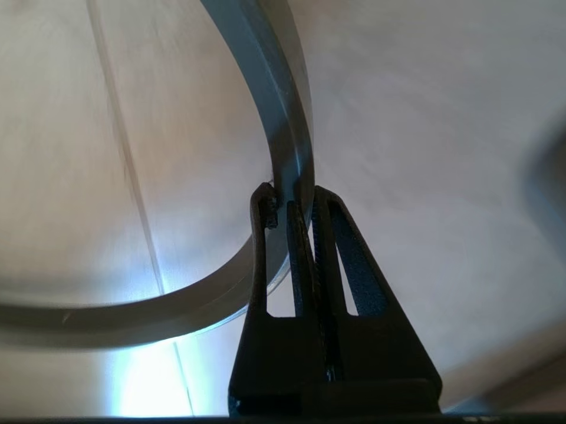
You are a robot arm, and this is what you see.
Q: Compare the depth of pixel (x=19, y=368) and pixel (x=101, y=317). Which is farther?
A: pixel (x=19, y=368)
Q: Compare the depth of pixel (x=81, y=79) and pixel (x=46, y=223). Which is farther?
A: pixel (x=46, y=223)
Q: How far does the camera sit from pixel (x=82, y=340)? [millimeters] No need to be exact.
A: 204 millimetres
